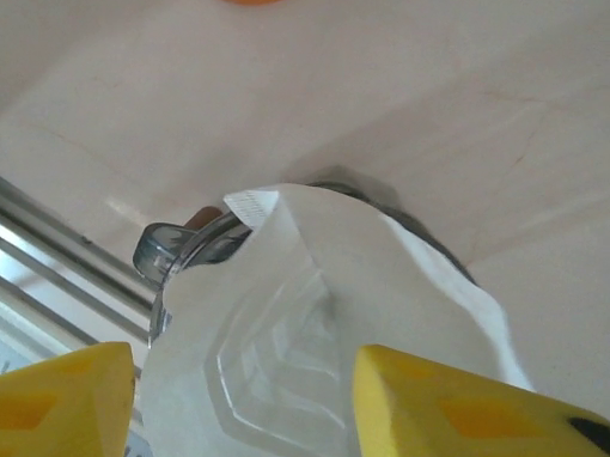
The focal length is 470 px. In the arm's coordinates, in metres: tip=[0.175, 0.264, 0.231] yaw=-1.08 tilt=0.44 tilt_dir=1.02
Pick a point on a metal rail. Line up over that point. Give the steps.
Metal rail: pixel (0, 209)
Going straight down, the gripper lands at: (319, 218)
Offset right in the image ≈ -0.247 m
Offset up in the image ≈ -0.003 m
Image right, in the arm's axes = (cos(yaw), sin(yaw)) = (cos(-1.08), sin(-1.08)) = (0.471, -0.882)
Image up, in the arm's axes = (-sin(yaw), cos(yaw)) = (0.882, 0.471)
Move = offset right × image right + offset up × image up = -0.247 × (0.471, -0.882) + (-0.003) × (0.882, 0.471) = (-0.119, 0.216) m
Goal = tip + move = (0.175, 0.264) + (-0.119, 0.216) = (0.056, 0.480) m
Distance to move = √((-0.119)² + 0.216²) = 0.247 m
Lined up before moving (within 0.02 m)? 0.247 ≥ 0.02, so no
